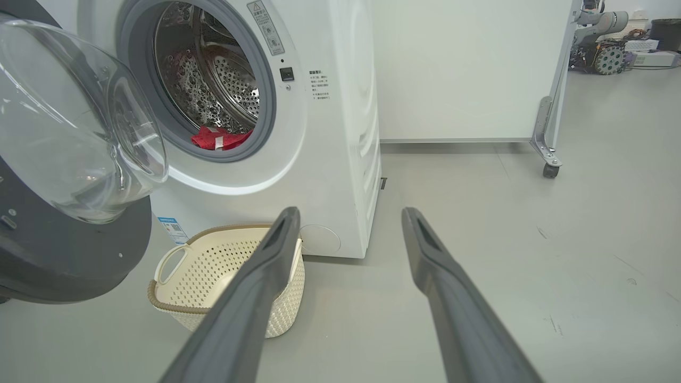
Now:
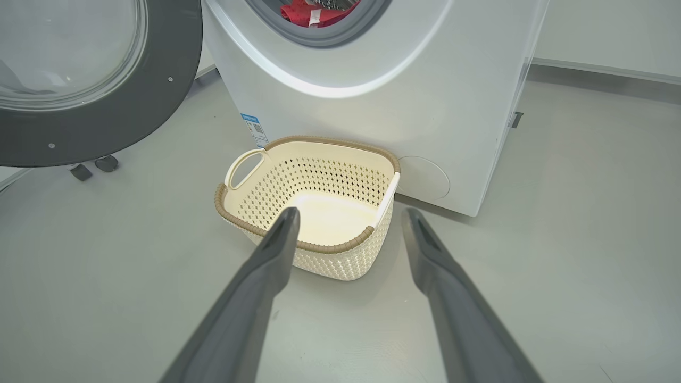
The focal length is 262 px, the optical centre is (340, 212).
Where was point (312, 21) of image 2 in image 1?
[217, 146]
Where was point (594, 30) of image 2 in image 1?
[414, 120]
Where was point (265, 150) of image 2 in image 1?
[188, 244]
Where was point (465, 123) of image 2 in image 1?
[334, 199]
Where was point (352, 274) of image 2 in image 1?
[280, 327]
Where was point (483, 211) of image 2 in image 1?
[370, 253]
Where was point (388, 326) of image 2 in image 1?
[317, 359]
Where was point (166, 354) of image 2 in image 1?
out of view
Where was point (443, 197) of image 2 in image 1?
[339, 249]
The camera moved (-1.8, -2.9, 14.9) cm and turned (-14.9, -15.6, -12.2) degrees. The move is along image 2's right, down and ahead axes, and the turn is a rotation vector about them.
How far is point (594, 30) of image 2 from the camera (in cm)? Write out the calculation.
Match in image 1: (414, 120)
Lens distortion: too large to triangulate
Estimated depth ≈ 61.3 cm
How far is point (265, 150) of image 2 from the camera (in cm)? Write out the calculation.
Match in image 1: (188, 244)
Lens distortion: small
Without the rotation = (188, 244) rotated by (14.9, 15.6, 12.2) degrees = (274, 153)
Disparity in x = 274 − 265 = 9 px, too small to triangulate
Estimated depth ≈ 50.1 cm
